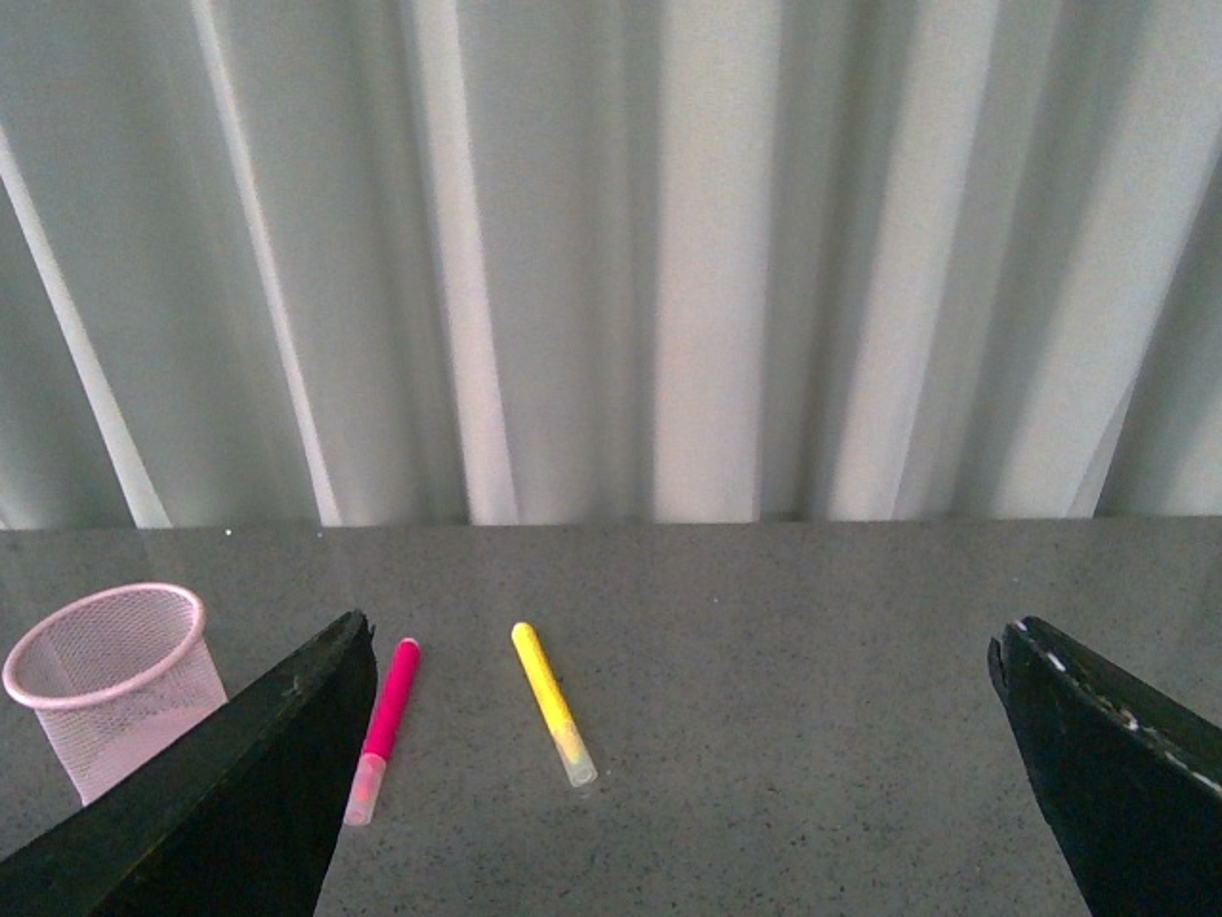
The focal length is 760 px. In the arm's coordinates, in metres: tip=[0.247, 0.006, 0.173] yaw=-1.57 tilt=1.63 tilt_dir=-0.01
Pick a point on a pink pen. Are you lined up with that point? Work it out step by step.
Pink pen: at (371, 788)
Spot straight below the gripper: below the picture
Error right in the picture: about -0.147 m
Error up in the picture: about 0.211 m
Picture right, in the arm's axes = (cos(yaw), sin(yaw)) = (cos(-1.57), sin(-1.57)) = (0.001, -1.000)
Picture up, in the arm's axes = (-sin(yaw), cos(yaw)) = (1.000, 0.001)
Move = error right * picture right + error up * picture up = -0.147 * (0.001, -1.000) + 0.211 * (1.000, 0.001) = (0.211, 0.147) m
New position = tip + move = (0.247, 0.006) + (0.211, 0.147) = (0.458, 0.153) m
Length of the move = sqrt(0.211^2 + 0.147^2) = 0.257 m
Lined up (within 0.02 m)? 0.257 >= 0.02, so no
